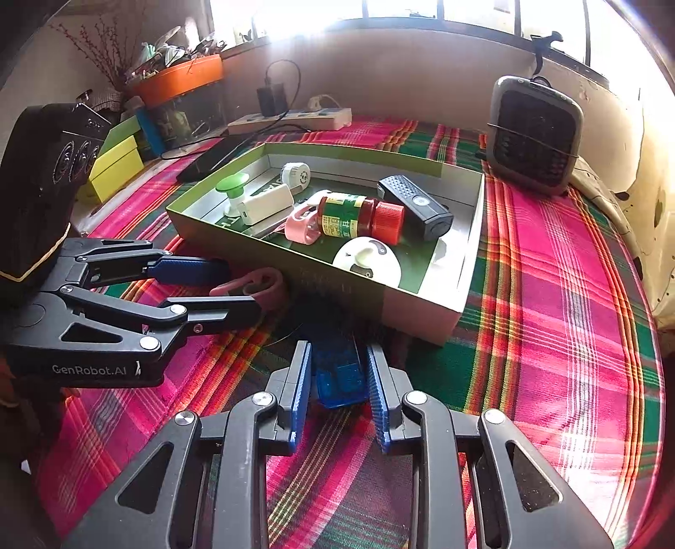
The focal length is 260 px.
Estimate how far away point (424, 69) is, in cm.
32.4
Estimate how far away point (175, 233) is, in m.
0.229
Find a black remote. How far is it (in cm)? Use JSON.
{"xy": [430, 220], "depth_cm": 16.3}
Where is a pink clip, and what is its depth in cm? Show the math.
Position in the image: (301, 229)
Edges: (284, 228), (317, 222)
Span in pixels = sqrt((317 - 284)**2 + (228 - 222)**2) = 34 px
Real span ~ 2.4 cm
Depth = focal length * real span / span in pixels = 260 * 2.4 / 34 = 18.4 cm
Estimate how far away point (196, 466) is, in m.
0.052
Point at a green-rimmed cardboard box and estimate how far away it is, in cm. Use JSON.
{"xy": [425, 307], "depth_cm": 11.3}
